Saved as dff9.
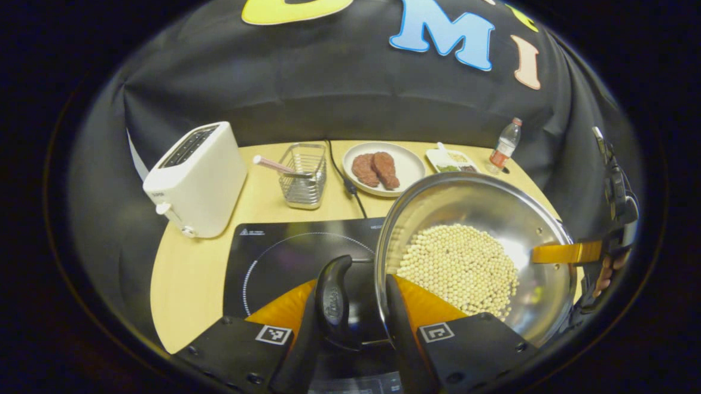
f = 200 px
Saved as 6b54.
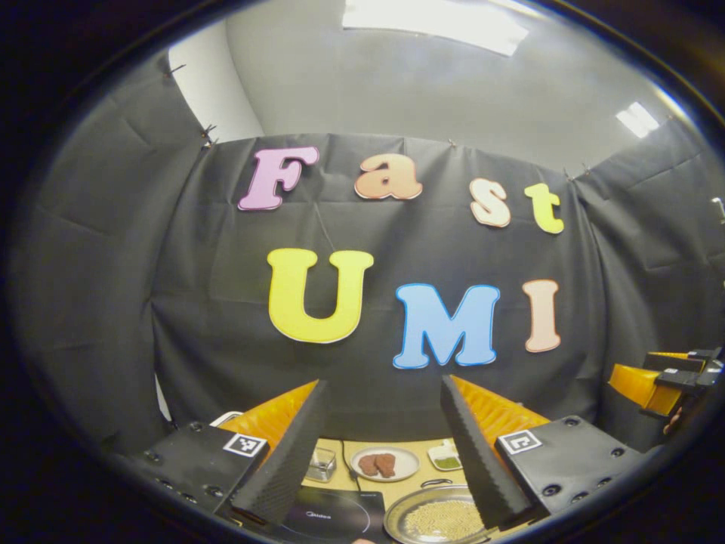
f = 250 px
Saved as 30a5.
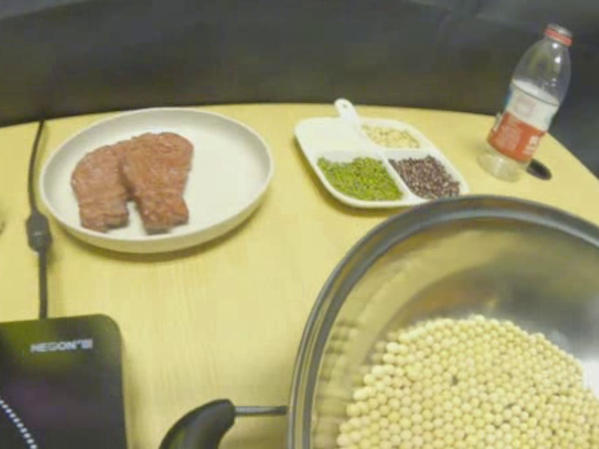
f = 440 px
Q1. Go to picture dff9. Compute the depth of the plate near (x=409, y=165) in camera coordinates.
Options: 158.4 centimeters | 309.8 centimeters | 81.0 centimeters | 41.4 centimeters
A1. 41.4 centimeters

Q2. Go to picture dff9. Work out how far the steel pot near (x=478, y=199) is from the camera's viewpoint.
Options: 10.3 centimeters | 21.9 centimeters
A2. 21.9 centimeters

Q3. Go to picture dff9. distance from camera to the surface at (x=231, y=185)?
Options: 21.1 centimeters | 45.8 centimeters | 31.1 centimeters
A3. 31.1 centimeters

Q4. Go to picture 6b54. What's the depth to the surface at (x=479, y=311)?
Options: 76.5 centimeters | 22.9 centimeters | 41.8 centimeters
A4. 76.5 centimeters

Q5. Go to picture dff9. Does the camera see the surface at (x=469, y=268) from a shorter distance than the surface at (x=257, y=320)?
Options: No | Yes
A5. No

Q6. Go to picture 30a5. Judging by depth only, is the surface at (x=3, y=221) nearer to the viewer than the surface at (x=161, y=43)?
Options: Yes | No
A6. Yes

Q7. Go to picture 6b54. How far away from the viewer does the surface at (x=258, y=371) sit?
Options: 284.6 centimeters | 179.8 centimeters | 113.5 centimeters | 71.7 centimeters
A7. 71.7 centimeters

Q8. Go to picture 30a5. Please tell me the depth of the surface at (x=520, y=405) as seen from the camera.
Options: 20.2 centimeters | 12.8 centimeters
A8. 20.2 centimeters

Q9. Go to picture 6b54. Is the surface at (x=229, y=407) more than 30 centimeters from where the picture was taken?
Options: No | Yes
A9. Yes

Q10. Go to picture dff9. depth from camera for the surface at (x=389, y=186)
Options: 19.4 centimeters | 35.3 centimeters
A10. 35.3 centimeters

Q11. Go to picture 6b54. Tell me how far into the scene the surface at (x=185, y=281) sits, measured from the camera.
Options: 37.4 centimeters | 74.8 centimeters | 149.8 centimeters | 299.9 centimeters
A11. 74.8 centimeters

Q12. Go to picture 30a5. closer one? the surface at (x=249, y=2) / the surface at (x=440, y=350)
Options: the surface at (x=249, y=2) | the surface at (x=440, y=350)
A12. the surface at (x=440, y=350)

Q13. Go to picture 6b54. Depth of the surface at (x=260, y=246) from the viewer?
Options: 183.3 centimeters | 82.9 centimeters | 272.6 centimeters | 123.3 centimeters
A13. 82.9 centimeters

